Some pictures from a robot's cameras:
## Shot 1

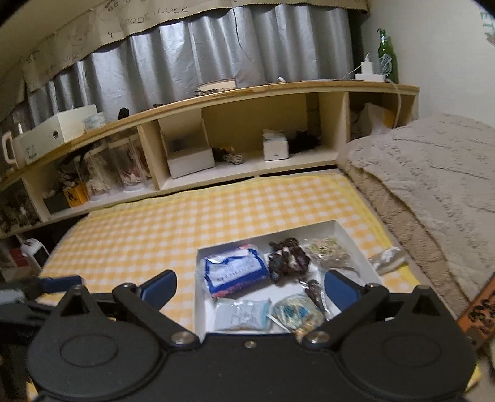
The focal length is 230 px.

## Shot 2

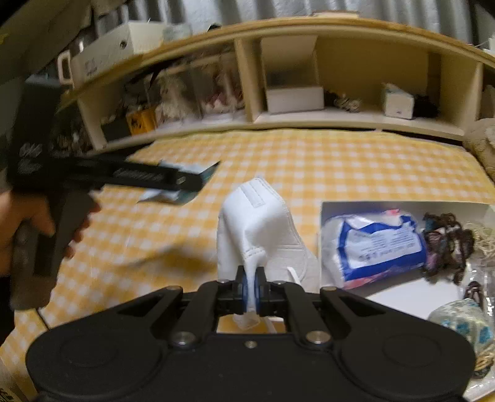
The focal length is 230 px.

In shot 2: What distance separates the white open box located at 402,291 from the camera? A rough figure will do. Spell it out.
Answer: Twenty-two centimetres
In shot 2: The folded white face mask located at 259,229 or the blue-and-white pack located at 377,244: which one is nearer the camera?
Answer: The folded white face mask
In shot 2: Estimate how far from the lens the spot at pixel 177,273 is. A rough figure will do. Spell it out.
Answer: Thirty-one centimetres
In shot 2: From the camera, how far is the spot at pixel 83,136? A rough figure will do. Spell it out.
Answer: Eighty-three centimetres
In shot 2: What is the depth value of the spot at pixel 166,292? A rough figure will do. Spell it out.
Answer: Eight centimetres
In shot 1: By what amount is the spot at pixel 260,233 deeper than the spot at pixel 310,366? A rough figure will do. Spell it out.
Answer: Fifty-two centimetres
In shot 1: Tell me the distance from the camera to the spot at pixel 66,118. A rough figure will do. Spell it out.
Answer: Fifty-seven centimetres
